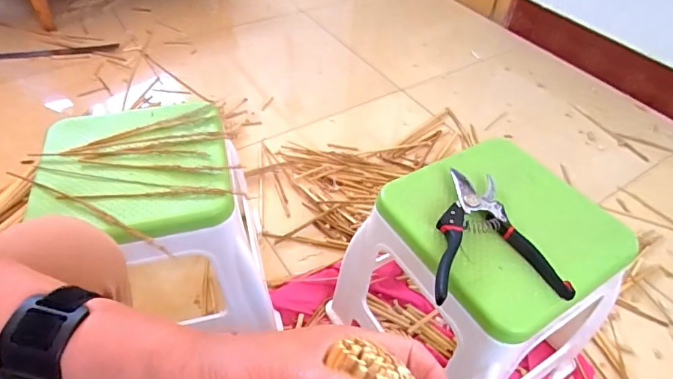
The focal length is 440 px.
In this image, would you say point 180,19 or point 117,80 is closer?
point 117,80

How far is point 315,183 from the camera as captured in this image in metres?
1.009

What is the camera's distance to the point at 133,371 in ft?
0.750

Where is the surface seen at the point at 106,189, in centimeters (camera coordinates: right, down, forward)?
(-28.8, 0.0, 54.6)

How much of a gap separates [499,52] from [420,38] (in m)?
0.273

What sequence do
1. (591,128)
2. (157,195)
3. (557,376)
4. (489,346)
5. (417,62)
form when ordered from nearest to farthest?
(489,346), (157,195), (557,376), (591,128), (417,62)

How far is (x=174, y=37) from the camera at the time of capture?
1462 mm

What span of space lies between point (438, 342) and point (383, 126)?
0.593 metres

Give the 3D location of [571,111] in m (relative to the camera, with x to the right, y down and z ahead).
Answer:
(0.671, -0.224, 1.249)

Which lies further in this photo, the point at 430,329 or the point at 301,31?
the point at 301,31

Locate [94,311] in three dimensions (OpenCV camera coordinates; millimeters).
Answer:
(-139, 70, 250)

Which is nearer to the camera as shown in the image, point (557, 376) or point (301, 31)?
point (557, 376)

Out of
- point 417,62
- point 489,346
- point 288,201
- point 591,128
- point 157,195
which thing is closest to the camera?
point 489,346

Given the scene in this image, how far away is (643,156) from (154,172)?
1158 millimetres

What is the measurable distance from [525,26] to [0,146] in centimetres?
160.9

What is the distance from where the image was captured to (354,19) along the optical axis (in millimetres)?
1622

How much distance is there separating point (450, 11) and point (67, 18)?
4.561 feet

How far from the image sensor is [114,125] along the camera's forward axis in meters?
0.627

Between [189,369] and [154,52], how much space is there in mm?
1472

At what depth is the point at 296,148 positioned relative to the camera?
1083mm

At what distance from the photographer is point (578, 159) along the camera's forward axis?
1.111 meters

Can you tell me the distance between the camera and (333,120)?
3.833 ft

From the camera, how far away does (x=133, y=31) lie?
1492 mm
